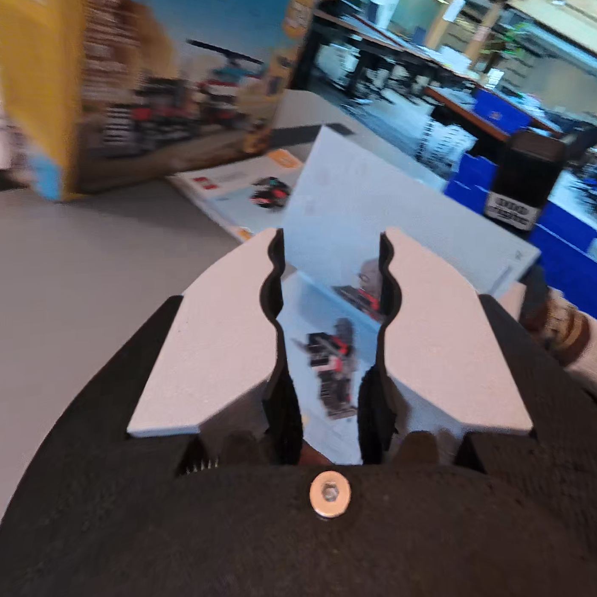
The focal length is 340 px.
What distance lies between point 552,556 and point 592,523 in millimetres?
12

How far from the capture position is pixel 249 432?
7.5cm

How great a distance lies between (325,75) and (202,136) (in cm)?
461.4

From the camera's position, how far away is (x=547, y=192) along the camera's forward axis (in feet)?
0.75

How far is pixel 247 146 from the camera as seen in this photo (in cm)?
41.3

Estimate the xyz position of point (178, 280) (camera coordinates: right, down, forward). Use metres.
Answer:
(-0.087, -0.016, 0.265)

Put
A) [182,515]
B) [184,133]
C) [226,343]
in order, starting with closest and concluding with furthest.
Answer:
[182,515]
[226,343]
[184,133]

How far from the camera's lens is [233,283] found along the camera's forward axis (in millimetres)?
100

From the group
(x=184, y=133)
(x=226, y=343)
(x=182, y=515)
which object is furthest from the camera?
(x=184, y=133)

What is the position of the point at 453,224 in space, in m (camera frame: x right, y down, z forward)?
(0.082, -0.039, 0.170)

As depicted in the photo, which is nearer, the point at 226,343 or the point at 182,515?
the point at 182,515

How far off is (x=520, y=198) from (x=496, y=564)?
0.27 meters

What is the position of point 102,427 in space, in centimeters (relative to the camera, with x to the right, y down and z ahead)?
(-3.5, 2.2, 6.9)

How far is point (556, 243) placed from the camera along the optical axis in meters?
0.39

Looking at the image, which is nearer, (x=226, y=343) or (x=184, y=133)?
(x=226, y=343)

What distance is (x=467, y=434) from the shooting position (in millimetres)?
62

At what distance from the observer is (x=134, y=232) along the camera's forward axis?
0.918ft

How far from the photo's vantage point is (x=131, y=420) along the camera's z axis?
7.0cm

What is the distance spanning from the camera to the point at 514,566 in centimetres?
4.4

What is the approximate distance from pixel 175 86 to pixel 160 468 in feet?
0.98

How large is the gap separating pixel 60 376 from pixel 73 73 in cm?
17.8

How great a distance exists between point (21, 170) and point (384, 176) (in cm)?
26.2
